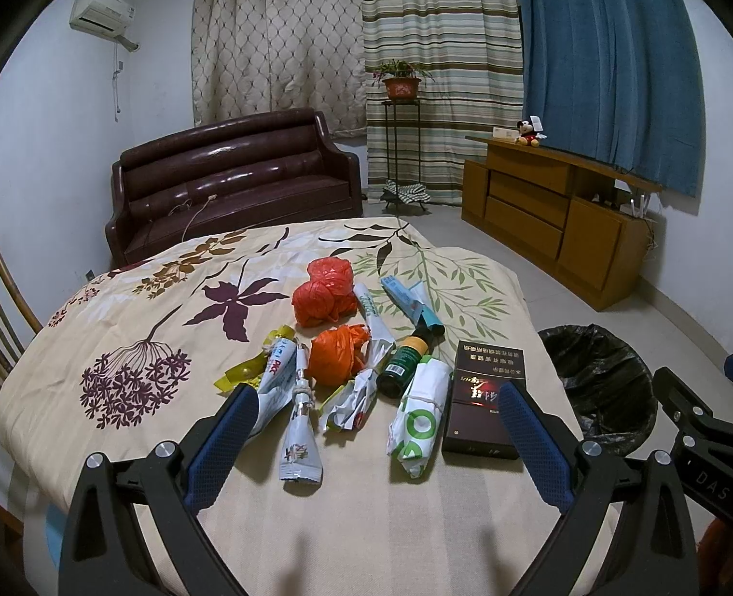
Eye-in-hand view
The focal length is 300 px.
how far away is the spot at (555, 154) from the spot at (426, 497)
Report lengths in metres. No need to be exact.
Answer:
About 1.59 metres, straight-line.
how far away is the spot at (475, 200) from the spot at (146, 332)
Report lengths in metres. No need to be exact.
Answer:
About 2.12 metres, straight-line.
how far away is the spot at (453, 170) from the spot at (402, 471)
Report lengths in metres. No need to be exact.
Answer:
About 2.56 metres, straight-line.
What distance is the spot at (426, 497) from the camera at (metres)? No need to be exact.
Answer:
Somewhere near 0.15 metres.
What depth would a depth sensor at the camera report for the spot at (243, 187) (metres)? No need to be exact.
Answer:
I'd estimate 2.06 metres.
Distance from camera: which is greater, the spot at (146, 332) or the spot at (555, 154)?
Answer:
The spot at (555, 154) is further.
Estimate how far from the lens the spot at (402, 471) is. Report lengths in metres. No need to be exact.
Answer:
That's 0.16 metres.
